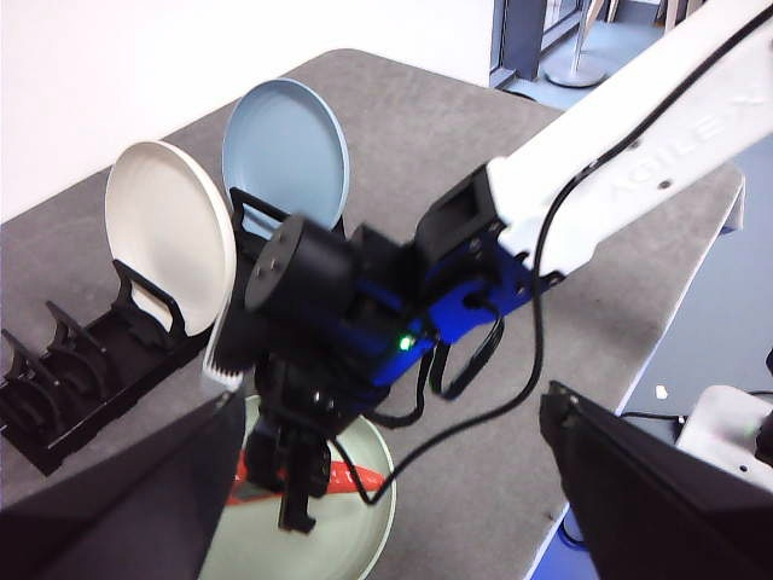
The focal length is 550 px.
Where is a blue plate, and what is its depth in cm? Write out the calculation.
Position in the image: (284, 150)
Edges: (272, 204), (311, 90)
Apparent size = sqrt((311 - 272)**2 + (204 - 90)**2) = 120 px
Actual size ~ 14.3 cm
Depth = focal length * actual size / apparent size = 550 * 14.3 / 120 = 65.5 cm
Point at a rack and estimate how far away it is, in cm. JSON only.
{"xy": [73, 398], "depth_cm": 52.1}
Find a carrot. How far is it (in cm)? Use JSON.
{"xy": [343, 479], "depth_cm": 46.0}
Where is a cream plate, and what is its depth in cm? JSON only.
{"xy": [168, 236], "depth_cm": 57.8}
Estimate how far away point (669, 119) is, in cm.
25.7
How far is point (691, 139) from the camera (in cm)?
26.2
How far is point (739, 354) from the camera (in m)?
1.478
